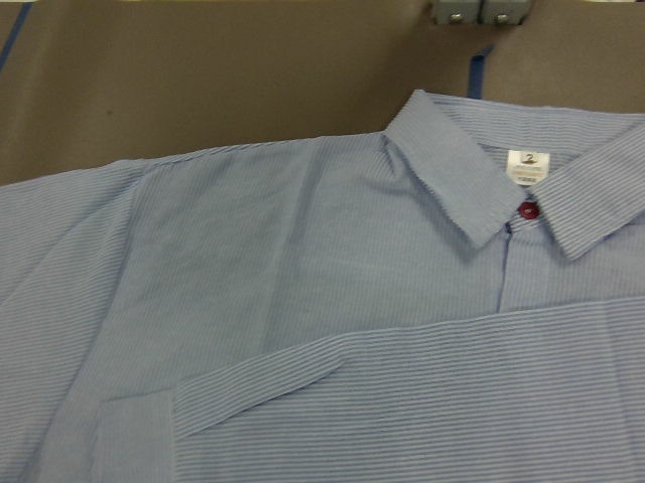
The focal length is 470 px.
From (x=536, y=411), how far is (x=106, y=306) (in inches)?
10.55

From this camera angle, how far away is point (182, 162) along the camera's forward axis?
13.35 inches

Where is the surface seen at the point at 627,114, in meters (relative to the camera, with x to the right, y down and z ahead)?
(0.204, -0.085, 0.313)

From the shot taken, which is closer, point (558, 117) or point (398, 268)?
point (398, 268)

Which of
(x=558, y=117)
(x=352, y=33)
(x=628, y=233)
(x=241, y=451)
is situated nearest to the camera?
(x=241, y=451)

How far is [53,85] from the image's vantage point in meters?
0.385

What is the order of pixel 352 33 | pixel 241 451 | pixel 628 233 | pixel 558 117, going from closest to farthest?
pixel 241 451
pixel 628 233
pixel 558 117
pixel 352 33

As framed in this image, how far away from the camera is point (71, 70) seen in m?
0.388

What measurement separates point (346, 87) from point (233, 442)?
25.4cm

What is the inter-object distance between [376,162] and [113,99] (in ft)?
0.717

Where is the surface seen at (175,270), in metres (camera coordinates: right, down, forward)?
(-0.098, 0.020, 0.309)

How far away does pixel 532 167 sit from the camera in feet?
1.005

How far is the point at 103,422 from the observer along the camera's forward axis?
277 mm

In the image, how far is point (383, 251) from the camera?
298 mm

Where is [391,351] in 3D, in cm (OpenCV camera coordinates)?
(3.9, 6.5, 27.2)

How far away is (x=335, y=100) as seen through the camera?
346 mm

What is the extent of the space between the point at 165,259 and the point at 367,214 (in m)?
0.138

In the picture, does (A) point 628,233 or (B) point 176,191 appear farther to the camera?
(B) point 176,191

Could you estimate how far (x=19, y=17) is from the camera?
419mm

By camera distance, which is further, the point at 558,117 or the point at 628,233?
the point at 558,117

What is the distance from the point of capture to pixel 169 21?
0.395 m

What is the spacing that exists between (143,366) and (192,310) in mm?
44

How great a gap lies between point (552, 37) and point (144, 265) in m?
0.335
